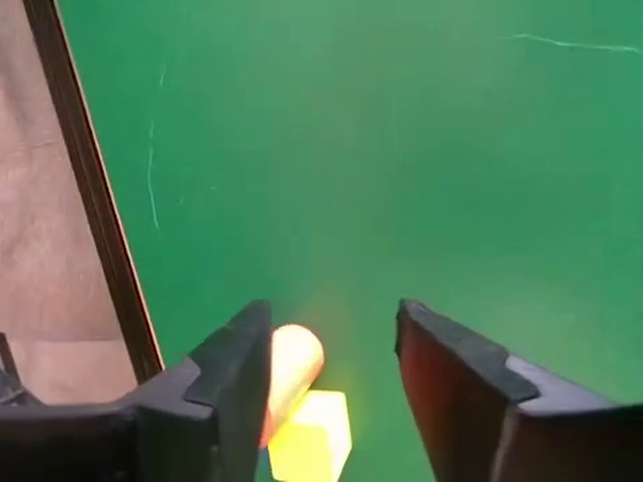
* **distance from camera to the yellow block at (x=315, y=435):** 18.8 cm
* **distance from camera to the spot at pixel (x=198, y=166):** 21.6 cm
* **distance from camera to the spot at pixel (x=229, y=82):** 20.3 cm
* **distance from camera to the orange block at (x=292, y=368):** 18.7 cm
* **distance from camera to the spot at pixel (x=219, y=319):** 22.7 cm
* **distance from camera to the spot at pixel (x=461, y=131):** 17.5 cm
